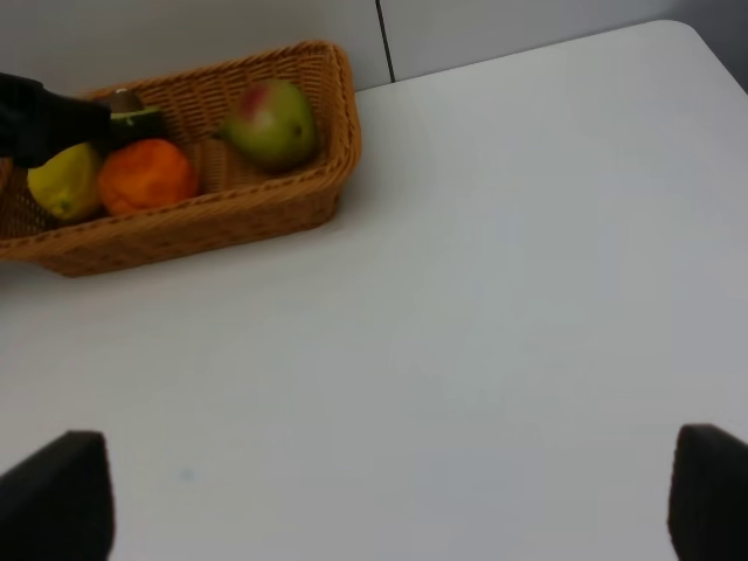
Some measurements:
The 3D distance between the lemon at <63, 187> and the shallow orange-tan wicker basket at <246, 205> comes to 6.5 in.
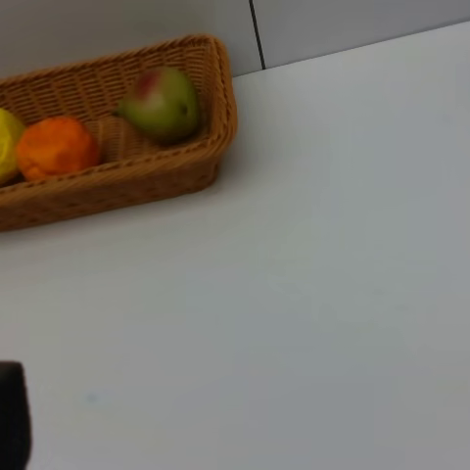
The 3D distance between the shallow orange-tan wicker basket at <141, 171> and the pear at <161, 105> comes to 3.4 in.
